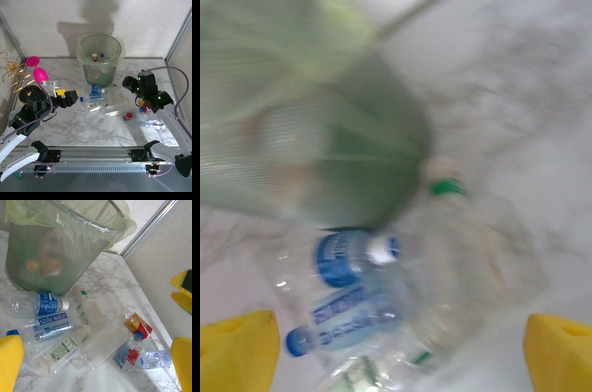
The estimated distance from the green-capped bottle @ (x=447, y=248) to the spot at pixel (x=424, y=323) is 7.9 centimetres.
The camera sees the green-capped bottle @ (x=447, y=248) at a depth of 35.7 centimetres.
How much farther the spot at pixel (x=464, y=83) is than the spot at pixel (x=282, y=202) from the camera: 10.2 centimetres.
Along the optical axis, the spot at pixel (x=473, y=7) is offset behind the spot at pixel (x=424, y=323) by 12.8 centimetres.
